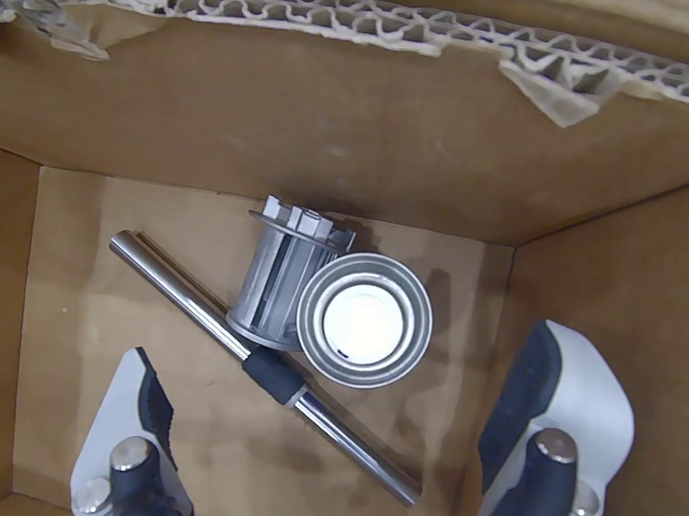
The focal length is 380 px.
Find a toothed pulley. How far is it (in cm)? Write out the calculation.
Position in the image: (274, 281)
Endpoints: (247, 337), (310, 210)
Size in the image = √((310 − 247)² + (337 − 210)²) = 142 px
True size ≈ 6.6 cm
Depth = focal length × true size ÷ size in the image = 380 × 6.6 ÷ 142 = 17.7 cm
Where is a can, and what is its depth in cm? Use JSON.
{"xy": [364, 322], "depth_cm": 11.4}
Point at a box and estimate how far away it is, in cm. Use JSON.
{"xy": [331, 155], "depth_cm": 12.3}
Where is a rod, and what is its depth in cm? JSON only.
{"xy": [364, 454], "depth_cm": 20.8}
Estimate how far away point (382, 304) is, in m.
0.11
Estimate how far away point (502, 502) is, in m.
0.07
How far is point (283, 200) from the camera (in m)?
0.20
